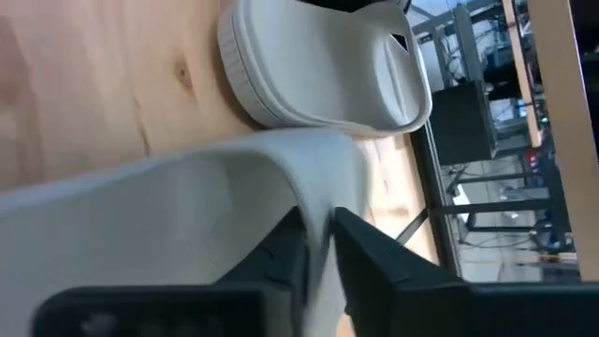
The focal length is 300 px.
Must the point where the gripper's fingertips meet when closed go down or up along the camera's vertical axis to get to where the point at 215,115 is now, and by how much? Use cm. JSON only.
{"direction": "up", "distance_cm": 4.7}

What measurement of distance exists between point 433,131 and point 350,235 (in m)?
2.522

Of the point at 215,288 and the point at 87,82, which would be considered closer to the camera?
the point at 215,288

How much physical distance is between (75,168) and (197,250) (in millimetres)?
58

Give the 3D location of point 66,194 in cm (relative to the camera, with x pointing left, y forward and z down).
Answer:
(8.3, 10.7, 0.9)

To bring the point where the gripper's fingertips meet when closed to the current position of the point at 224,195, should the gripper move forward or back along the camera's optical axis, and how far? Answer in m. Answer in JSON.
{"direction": "forward", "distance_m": 0.037}

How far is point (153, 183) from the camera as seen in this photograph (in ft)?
0.422

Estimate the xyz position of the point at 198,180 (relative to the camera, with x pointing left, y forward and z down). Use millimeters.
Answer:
(47, 142, 5)

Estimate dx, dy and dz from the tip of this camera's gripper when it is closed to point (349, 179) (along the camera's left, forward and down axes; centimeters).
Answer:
(-1.1, 2.0, -1.4)

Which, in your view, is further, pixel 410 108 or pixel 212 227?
pixel 410 108

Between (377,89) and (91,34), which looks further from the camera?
(377,89)

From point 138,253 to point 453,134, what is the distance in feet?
8.238

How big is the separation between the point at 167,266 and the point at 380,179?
0.216 metres

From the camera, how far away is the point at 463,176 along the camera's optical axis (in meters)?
2.961

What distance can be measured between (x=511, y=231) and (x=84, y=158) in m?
3.525

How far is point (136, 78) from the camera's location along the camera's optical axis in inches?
5.38

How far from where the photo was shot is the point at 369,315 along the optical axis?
0.240ft

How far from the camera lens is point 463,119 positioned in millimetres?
2220

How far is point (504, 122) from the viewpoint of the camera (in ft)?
8.874

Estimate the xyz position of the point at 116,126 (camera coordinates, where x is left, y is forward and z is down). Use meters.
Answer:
(0.077, 0.127, -0.018)

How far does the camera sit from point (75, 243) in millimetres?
105

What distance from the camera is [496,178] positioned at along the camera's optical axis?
2.823 meters

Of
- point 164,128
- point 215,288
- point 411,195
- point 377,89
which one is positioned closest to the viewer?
point 215,288

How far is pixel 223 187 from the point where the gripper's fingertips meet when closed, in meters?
0.061

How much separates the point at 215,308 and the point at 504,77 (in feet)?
11.057

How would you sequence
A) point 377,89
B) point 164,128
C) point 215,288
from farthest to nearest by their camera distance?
point 377,89
point 164,128
point 215,288

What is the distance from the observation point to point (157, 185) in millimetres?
129
